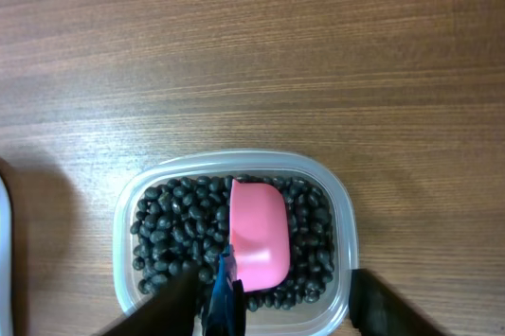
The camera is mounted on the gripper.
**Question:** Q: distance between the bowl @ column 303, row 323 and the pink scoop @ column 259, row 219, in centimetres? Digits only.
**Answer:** 6.9

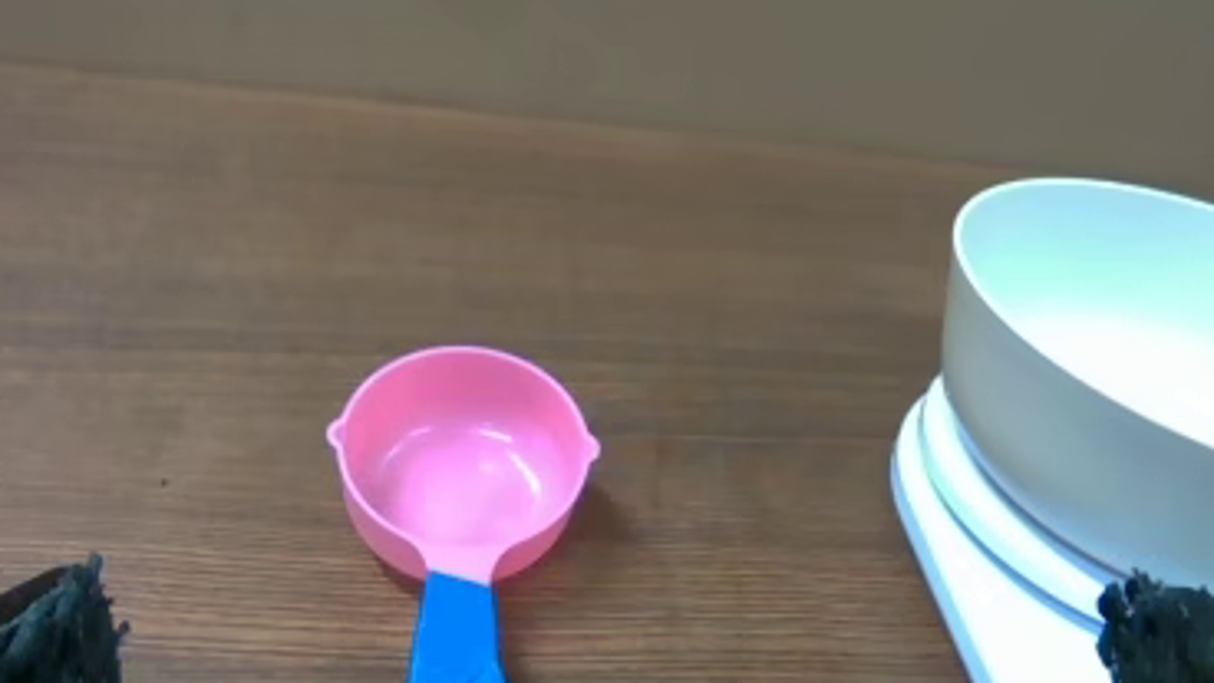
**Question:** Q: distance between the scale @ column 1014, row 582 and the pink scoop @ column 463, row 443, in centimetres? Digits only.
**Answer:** 17.8

